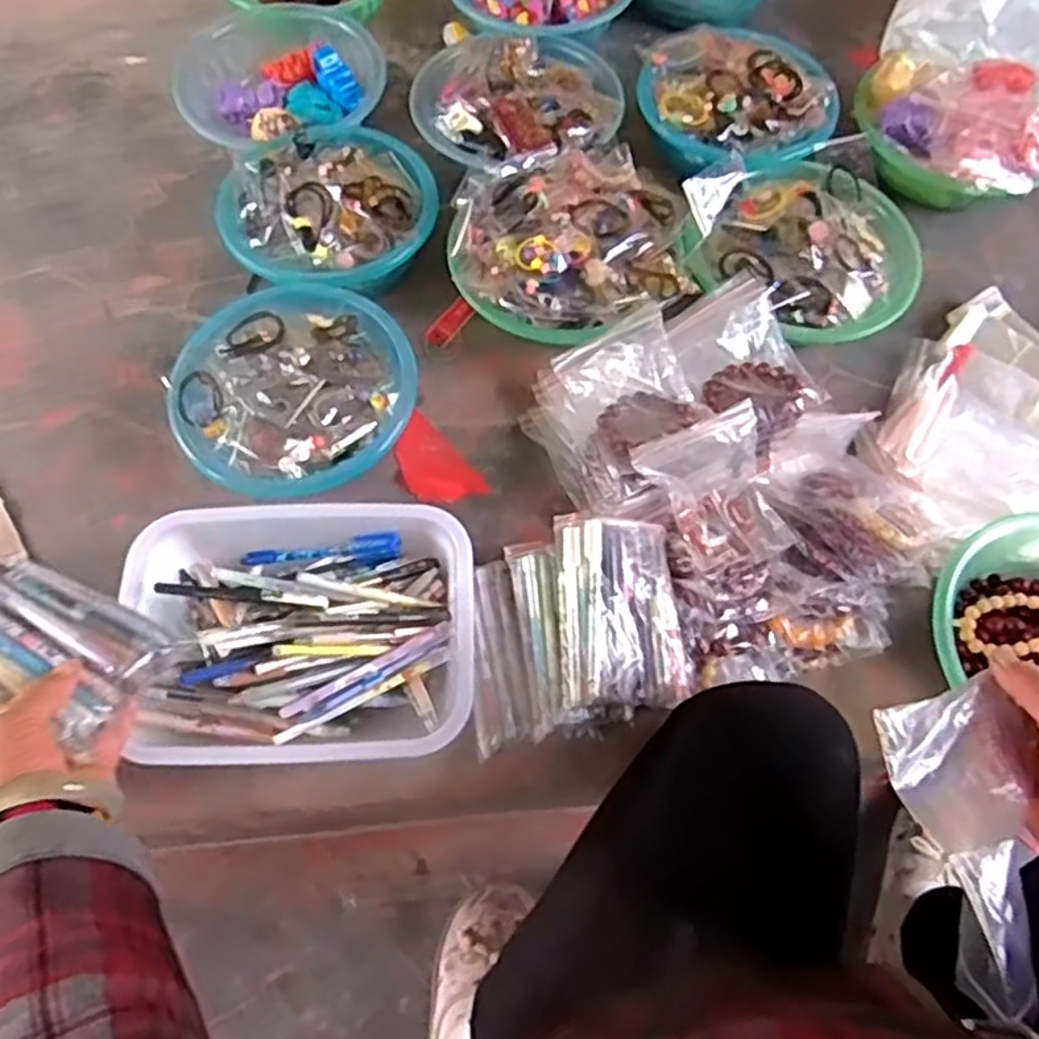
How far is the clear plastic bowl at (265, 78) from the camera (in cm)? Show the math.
Opposite edges: (172, 98), (380, 47)
Real size ≈ 25.7 cm
Apparent size = √((380 - 172)² + (98 - 47)²) = 214 px
Focal length ≈ 800 px
Depth = focal length · real size / apparent size = 800 · 25.7 / 214 = 96.1 cm
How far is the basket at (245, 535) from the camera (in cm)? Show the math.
Opposite edges: (119, 602), (475, 602)
Real size ≈ 29.9 cm
Apparent size = 475 - 119 = 356 px
Depth = focal length · real size / apparent size = 800 · 29.9 / 356 = 67.2 cm
